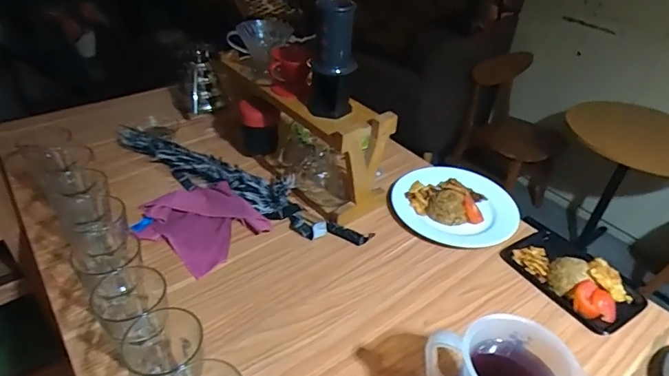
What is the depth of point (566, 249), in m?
0.734
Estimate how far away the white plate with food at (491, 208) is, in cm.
89.8
